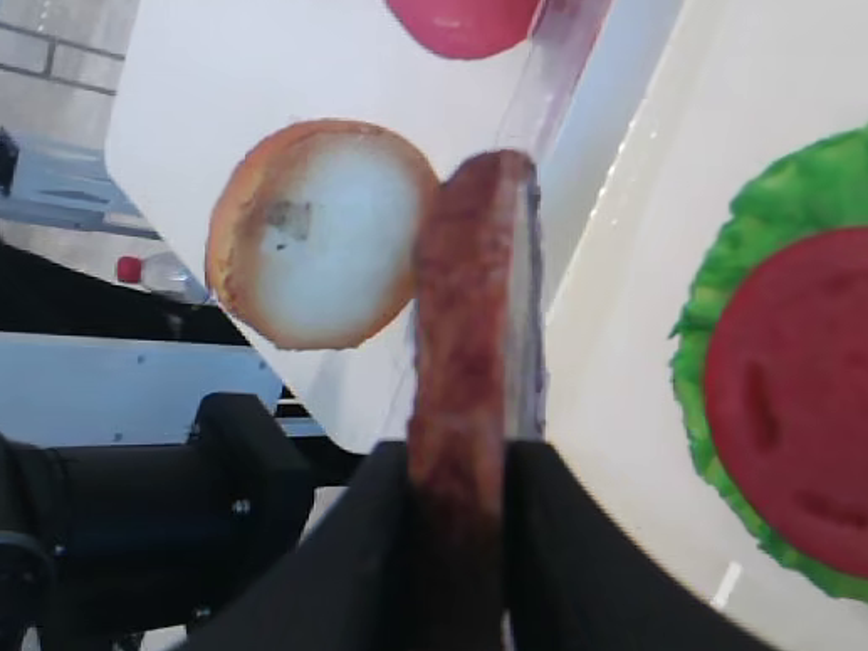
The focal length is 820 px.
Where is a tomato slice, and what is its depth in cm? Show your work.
Location: (855, 405)
Endpoints: (850, 229), (850, 572)
Apparent size = 572 - 229 = 343 px
Real size ≈ 8.0 cm
Distance = focal length * real size / apparent size = 820 * 8.0 / 343 = 19.1 cm
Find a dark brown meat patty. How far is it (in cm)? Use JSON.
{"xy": [464, 368], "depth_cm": 10.0}
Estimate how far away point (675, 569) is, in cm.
25.8
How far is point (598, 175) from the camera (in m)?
0.286
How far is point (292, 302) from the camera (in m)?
0.309
